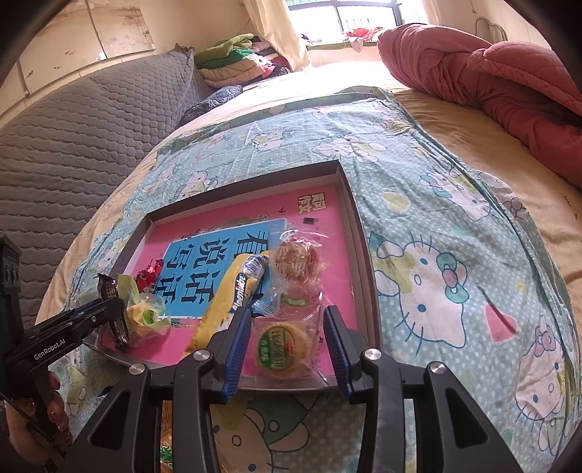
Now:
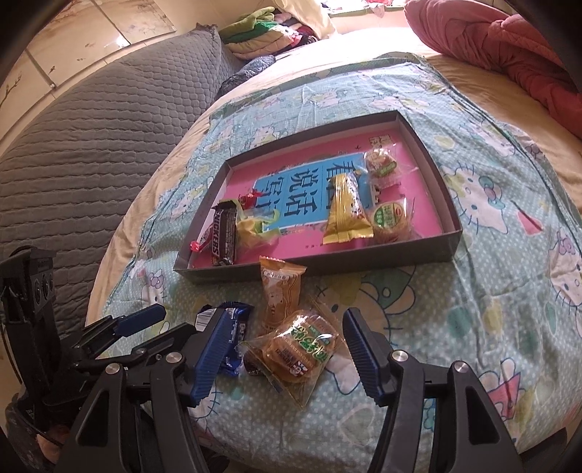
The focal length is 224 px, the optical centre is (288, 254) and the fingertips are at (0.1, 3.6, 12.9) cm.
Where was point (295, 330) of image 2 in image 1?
[164, 452]
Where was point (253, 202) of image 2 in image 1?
[154, 277]
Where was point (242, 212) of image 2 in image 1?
[137, 292]
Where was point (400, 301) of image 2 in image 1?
[289, 439]
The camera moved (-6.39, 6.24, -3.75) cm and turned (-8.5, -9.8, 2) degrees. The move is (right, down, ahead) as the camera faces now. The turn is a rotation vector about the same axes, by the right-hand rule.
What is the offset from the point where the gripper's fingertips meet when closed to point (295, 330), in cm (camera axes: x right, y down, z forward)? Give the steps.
In image 1: (164, 452)
Lens distortion: too large to triangulate
Estimated depth: about 15.3 cm
Right of the camera: about 0.5 cm
Down from the camera: about 5.4 cm
Offset = (right, down, depth) - fingertips = (0.5, 5.4, 15.3) - (0.1, 3.6, 12.9) = (0.4, 1.8, 2.4) cm
Is that point where the fingertips would close? no
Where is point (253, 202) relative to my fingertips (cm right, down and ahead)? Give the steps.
In image 1: (154, 277)
Lens distortion: too large to triangulate
Estimated depth: about 26.7 cm
Right of the camera: about -4.3 cm
Down from the camera: about -6.5 cm
Offset = (right, down, depth) - fingertips = (-4.3, -6.5, 26.7) - (0.1, 3.6, 12.9) = (-4.4, -10.1, 13.8) cm
Is that point where the fingertips would close? no
